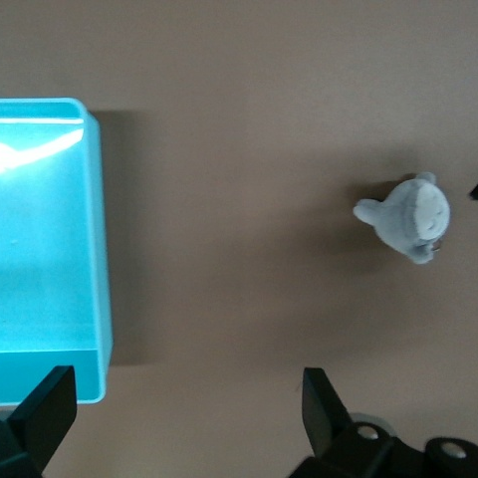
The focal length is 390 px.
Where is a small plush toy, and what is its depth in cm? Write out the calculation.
Pixel: (410, 221)
Opposite edges: (393, 190), (425, 262)
Apparent size = √((425 − 393)² + (262 − 190)²) = 79 px
Physical size ≈ 9.4 cm
Distance from the camera = focal length × physical size ÷ apparent size = 390 × 9.4 ÷ 79 = 46.4 cm
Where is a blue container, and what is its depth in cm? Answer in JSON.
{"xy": [1, 278], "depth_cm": 49.0}
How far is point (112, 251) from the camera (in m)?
0.493
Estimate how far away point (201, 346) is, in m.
0.535
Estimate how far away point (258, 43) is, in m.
0.446
